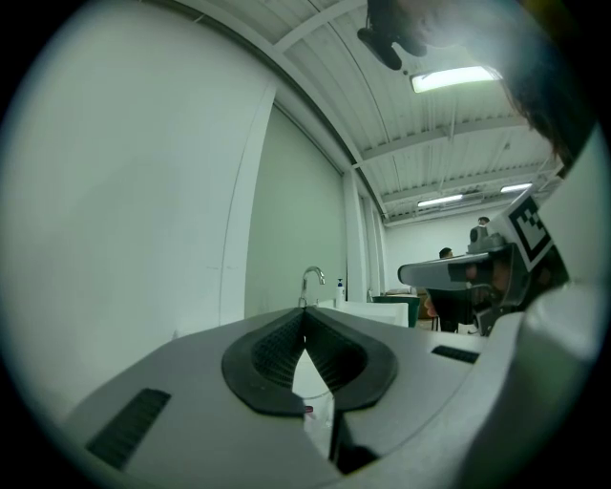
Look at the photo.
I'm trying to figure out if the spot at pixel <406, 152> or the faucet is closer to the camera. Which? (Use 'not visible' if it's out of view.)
faucet

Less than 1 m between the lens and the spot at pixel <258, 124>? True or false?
True

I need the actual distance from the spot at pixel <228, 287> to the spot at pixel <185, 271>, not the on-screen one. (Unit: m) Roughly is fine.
0.15

